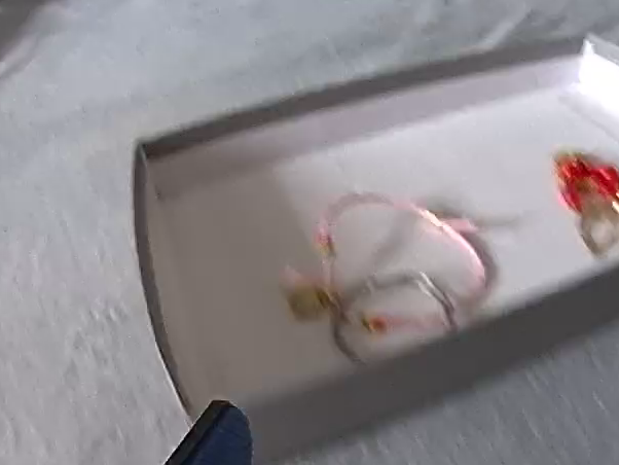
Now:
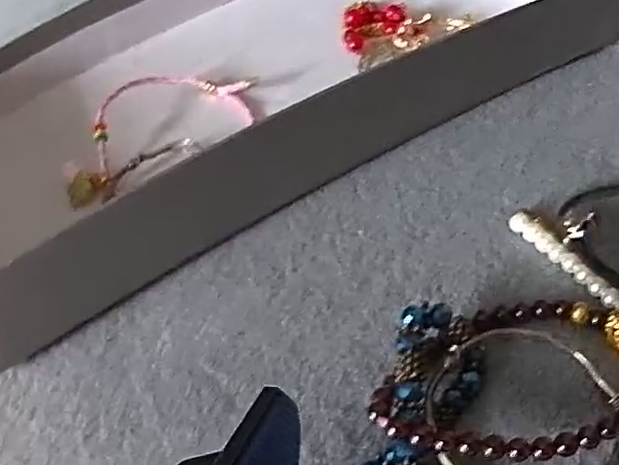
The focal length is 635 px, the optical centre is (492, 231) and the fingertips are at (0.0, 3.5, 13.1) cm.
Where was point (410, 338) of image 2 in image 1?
out of view
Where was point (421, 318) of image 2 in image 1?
out of view
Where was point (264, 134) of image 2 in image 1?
[526, 314]
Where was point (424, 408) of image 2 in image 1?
out of view
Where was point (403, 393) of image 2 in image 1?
out of view
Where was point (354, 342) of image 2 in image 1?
out of view
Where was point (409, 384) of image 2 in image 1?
out of view
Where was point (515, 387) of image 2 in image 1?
out of view
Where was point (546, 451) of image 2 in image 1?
out of view
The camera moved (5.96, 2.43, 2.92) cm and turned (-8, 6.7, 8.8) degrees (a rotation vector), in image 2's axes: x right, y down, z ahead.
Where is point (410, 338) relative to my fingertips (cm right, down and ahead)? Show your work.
In image 1: out of view, so can't triangulate
Depth by eye ≈ 15.5 cm
Right of the camera = (x − centre x) × depth ÷ focal length = (410 − 492) × 15.5 ÷ 635 = -2.0 cm
Down from the camera = (y − centre y) × depth ÷ focal length = (338 − 231) × 15.5 ÷ 635 = 2.6 cm
From the fingertips = (right, down, depth) − fingertips = (-2.0, 2.6, 15.5) − (0.0, 3.5, 13.1) = (-2.0, -0.9, 2.4) cm
Would closing now pinch that exact spot? no
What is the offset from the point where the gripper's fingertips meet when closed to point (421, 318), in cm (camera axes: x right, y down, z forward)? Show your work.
In image 1: out of view, so can't triangulate
Depth by eye ≈ 15.8 cm
Right of the camera = (x − centre x) × depth ÷ focal length = (421 − 492) × 15.8 ÷ 635 = -1.8 cm
Down from the camera = (y − centre y) × depth ÷ focal length = (318 − 231) × 15.8 ÷ 635 = 2.2 cm
From the fingertips = (right, down, depth) − fingertips = (-1.8, 2.2, 15.8) − (0.0, 3.5, 13.1) = (-1.8, -1.3, 2.7) cm
Would closing now pinch that exact spot? no
